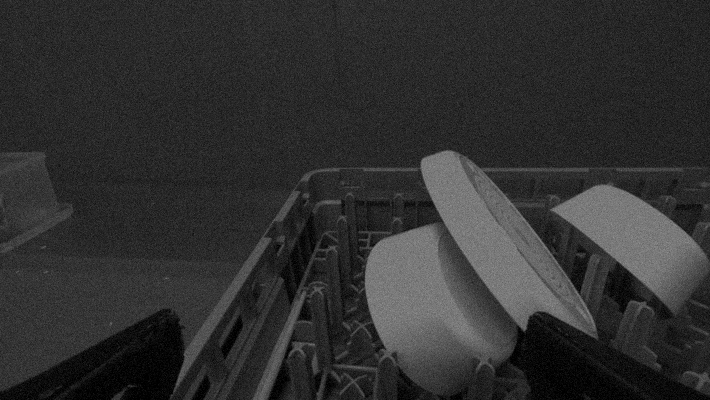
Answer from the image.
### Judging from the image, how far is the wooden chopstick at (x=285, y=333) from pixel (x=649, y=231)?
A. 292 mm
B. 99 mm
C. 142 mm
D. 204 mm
A

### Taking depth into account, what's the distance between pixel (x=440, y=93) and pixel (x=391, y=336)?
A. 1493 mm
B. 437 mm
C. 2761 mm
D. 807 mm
B

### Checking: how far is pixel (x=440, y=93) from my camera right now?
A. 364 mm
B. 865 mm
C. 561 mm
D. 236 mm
C

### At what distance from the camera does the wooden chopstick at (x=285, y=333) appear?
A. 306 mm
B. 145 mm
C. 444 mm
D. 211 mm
A

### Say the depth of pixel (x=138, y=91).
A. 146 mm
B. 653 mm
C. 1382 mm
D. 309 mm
B

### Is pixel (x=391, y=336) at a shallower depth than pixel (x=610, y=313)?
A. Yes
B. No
A

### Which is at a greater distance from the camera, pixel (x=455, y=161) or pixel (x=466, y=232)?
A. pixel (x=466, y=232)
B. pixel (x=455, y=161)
B

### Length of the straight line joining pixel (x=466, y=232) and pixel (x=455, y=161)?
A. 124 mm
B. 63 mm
B

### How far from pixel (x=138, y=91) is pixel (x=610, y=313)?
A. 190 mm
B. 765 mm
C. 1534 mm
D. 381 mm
B

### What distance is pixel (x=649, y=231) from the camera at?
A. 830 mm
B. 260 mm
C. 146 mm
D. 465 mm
B

